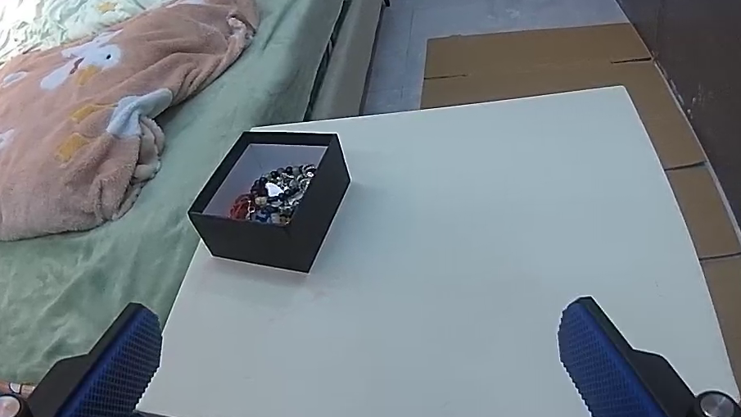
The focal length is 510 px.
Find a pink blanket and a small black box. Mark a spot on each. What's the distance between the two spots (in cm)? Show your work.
Pink blanket: pixel (51, 142), depth ~ 56.5 cm
Small black box: pixel (292, 246), depth ~ 40.4 cm
Gap across the image ~ 35.5 cm
Depth gap = 56.5 - 40.4 = 16.1 cm
Distance = sqrt(gap across the image**2 + depth gap**2) = sqrt(35.5**2 + 16.1**2) = 39.0 cm
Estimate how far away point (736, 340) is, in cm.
63.9
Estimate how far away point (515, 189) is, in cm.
43.9
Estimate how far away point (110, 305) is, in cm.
44.2
